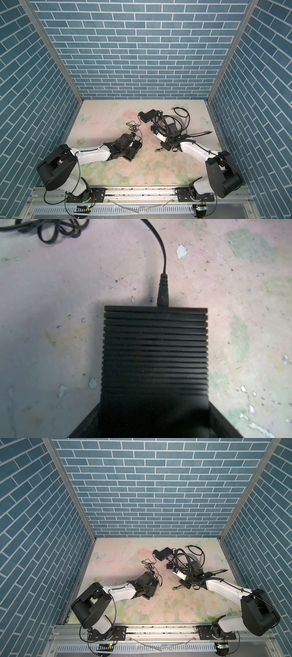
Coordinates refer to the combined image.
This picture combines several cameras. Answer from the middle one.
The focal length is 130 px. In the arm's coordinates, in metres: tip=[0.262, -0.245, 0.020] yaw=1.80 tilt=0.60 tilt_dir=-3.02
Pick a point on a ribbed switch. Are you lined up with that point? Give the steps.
Ribbed switch: at (154, 347)
Spot straight below the gripper: (151, 407)
Offset right in the picture ≈ 0.001 m
Offset up in the picture ≈ 0.038 m
Picture right, in the arm's axes = (cos(yaw), sin(yaw)) = (cos(1.80), sin(1.80)) = (-0.227, 0.974)
Picture up, in the arm's axes = (-sin(yaw), cos(yaw)) = (-0.974, -0.227)
Move = offset right × picture right + offset up × picture up = 0.001 × (-0.227, 0.974) + 0.038 × (-0.974, -0.227) = (-0.037, -0.008) m
Goal = tip + move = (0.262, -0.245) + (-0.037, -0.008) = (0.225, -0.253) m
Length of the move = √((-0.037)² + (-0.008)²) = 0.038 m
Lined up (within 0.02 m)? 0.038 ≥ 0.02, so no
